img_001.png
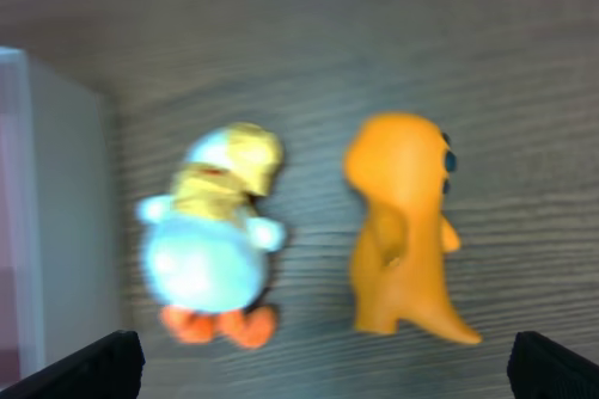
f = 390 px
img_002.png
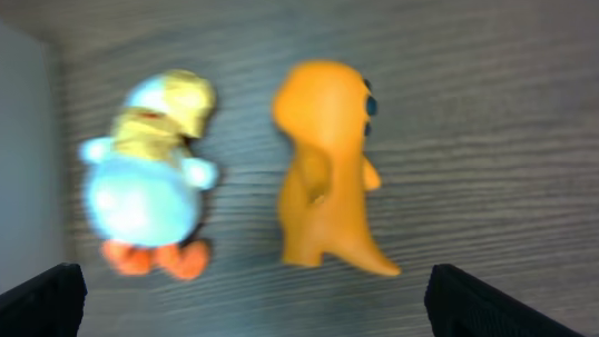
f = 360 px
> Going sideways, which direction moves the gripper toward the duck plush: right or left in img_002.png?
left
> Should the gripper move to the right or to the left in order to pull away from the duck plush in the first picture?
right
